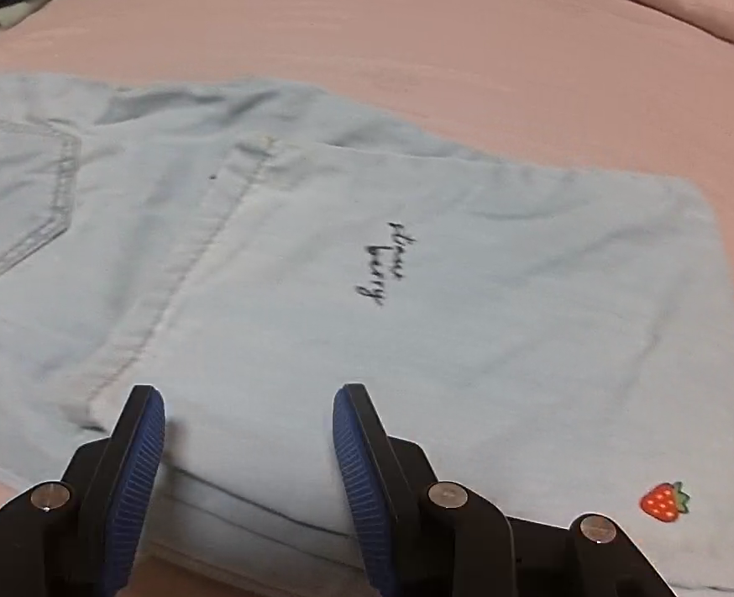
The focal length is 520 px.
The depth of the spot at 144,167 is 20 centimeters.
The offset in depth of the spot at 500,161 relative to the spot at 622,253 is 3 centimeters.
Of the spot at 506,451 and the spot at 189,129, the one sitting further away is the spot at 189,129.
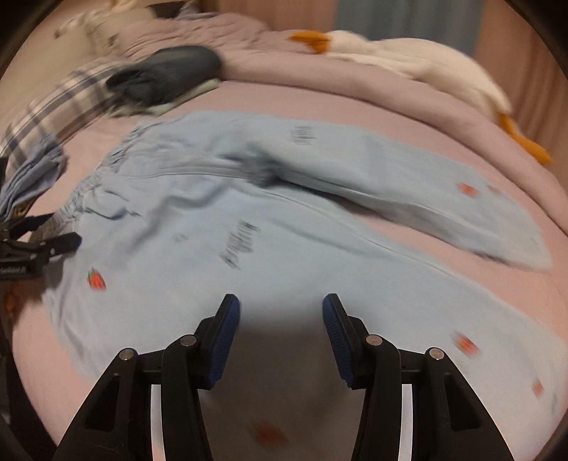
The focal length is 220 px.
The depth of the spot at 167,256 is 13 centimeters.
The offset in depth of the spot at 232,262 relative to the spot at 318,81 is -21 centimeters.
